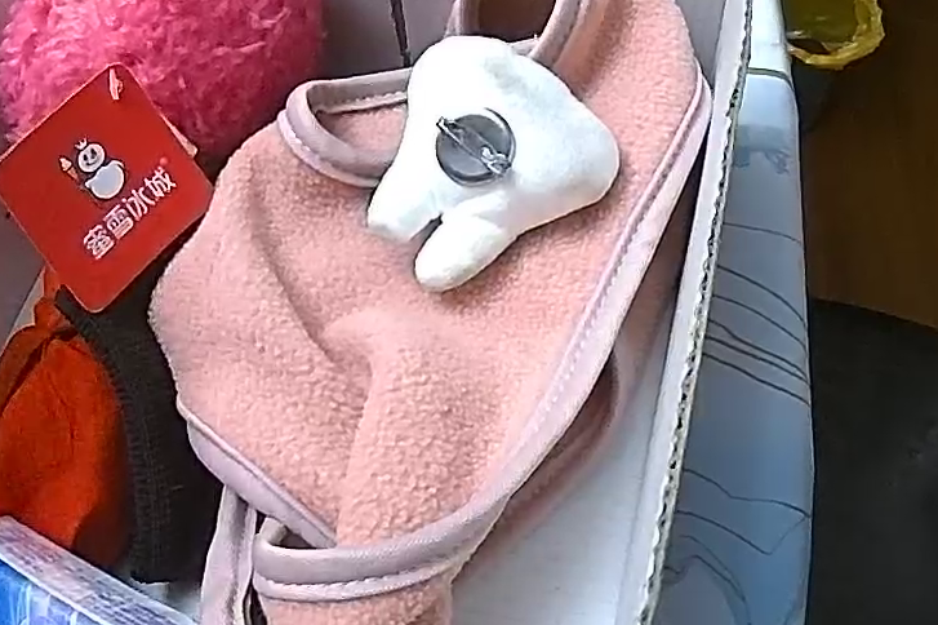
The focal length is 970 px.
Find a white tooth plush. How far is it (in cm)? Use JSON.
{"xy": [483, 160], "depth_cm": 20.5}
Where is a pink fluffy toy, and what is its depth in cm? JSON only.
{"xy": [168, 5], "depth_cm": 19.7}
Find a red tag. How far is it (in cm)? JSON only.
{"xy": [102, 198], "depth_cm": 19.3}
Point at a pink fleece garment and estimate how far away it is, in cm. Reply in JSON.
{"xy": [413, 366], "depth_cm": 20.0}
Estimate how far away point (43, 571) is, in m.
0.180
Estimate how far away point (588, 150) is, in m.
0.212
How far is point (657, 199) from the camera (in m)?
0.224
